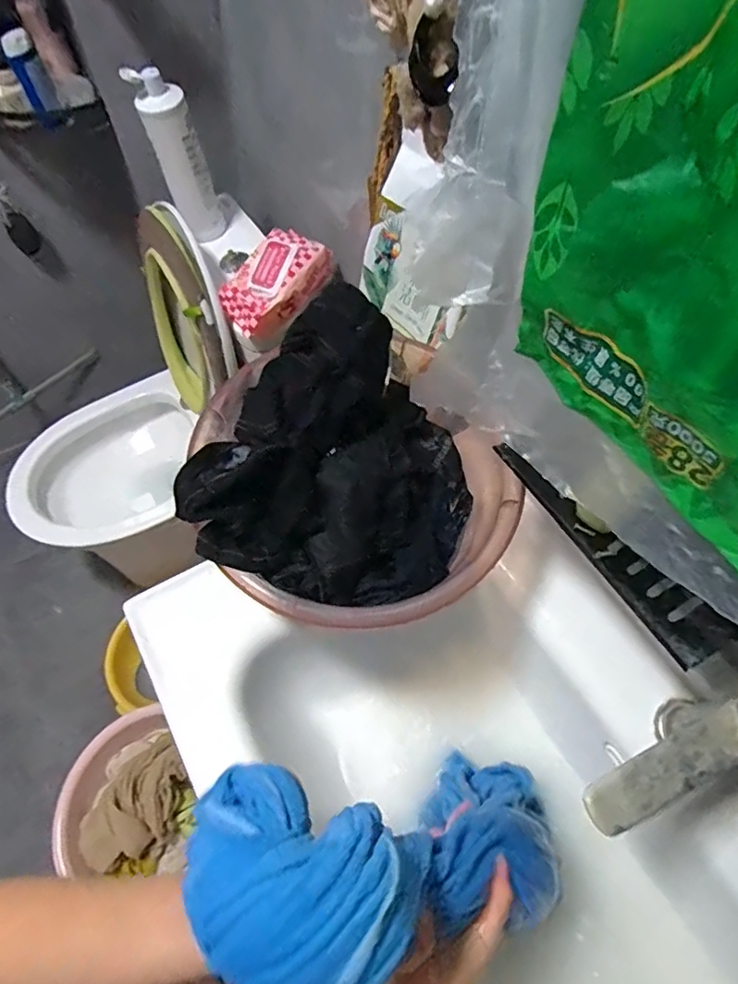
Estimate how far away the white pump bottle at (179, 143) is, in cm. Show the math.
Opposite edges: (144, 67), (217, 238)
Actual size ≈ 31.2 cm
Size in pixels = √((217 − 144)² + (238 − 67)²) = 186 px
Focal length ≈ 550 px
Depth = focal length × actual size / size in pixels = 550 × 31.2 / 186 = 92.3 cm
